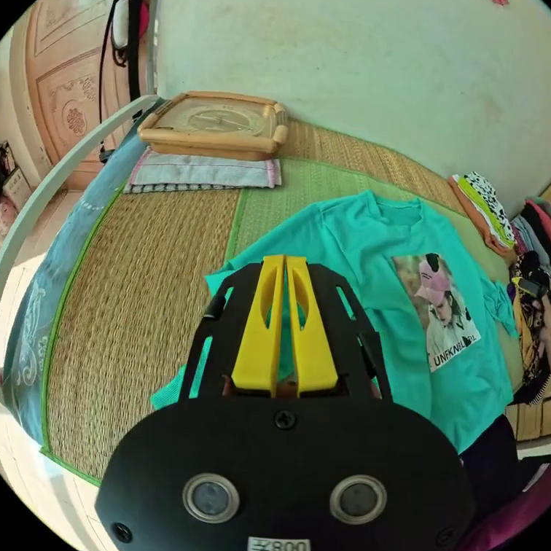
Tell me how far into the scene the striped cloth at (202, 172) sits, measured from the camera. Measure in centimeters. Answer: Approximately 39.4 cm.
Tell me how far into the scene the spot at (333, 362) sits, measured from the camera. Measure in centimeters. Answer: Approximately 6.8 cm.
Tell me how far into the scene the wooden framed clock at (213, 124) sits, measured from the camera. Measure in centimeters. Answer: Approximately 47.5 cm.
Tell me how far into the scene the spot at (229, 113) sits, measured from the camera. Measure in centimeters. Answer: Approximately 51.7 cm.
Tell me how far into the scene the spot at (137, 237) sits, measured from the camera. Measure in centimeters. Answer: Approximately 32.1 cm.
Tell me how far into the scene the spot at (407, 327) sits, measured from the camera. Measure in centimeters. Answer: Approximately 33.8 cm.
